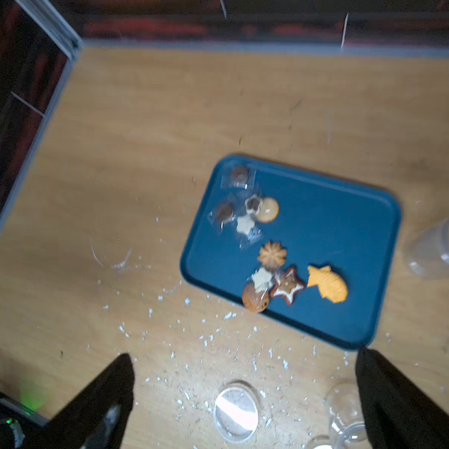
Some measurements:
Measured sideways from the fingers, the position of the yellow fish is 12.2 cm to the right.
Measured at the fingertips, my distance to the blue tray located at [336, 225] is 32.8 cm.
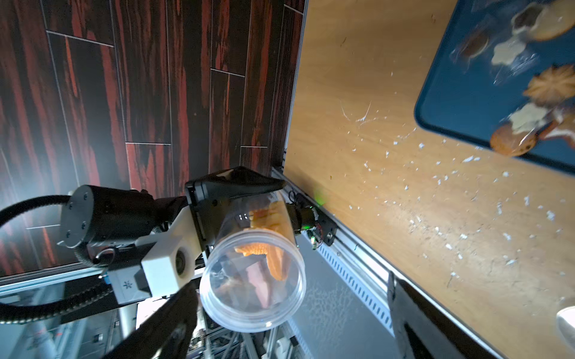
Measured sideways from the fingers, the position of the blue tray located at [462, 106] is 26.2 cm to the right.
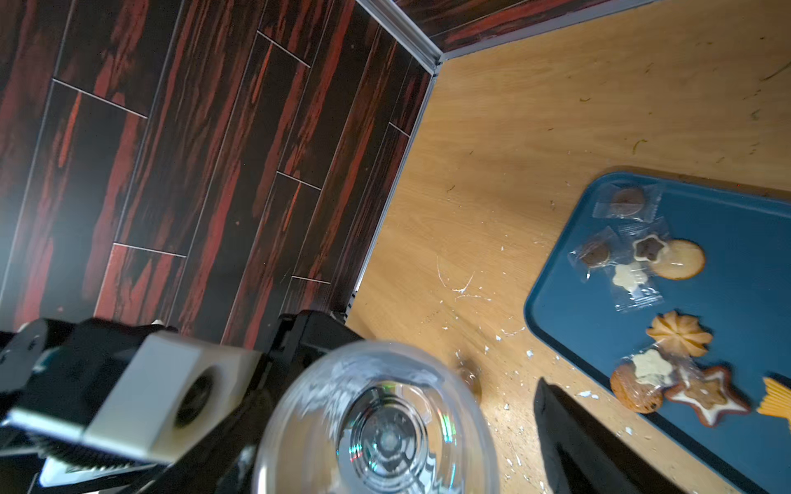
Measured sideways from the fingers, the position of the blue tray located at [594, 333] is 22.8 cm to the right.
